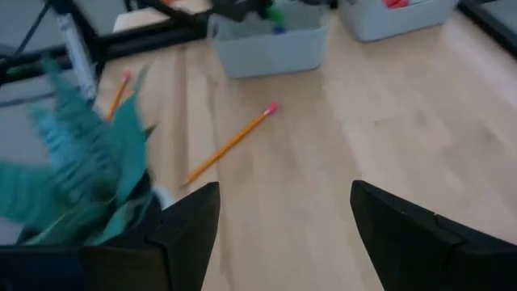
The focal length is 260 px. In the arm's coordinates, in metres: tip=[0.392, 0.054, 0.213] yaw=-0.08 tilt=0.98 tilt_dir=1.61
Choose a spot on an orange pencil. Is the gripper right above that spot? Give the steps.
Orange pencil: at (273, 105)
Where the gripper would land: (303, 276)
Error right in the picture ≈ -0.026 m
Error up in the picture ≈ 0.248 m
Picture right, in the arm's axes = (cos(yaw), sin(yaw)) = (cos(-0.08), sin(-0.08)) = (0.997, -0.080)
Picture up, in the arm's axes = (-sin(yaw), cos(yaw)) = (0.080, 0.997)
Move = error right · picture right + error up · picture up = -0.026 · (0.997, -0.080) + 0.248 · (0.080, 0.997) = (-0.006, 0.249) m
Goal = tip + move = (0.392, 0.054) + (-0.006, 0.249) = (0.386, 0.303) m
Length of the move = √((-0.006)² + 0.249²) = 0.249 m
Lined up (within 0.02 m)? 0.249 ≥ 0.02, so no
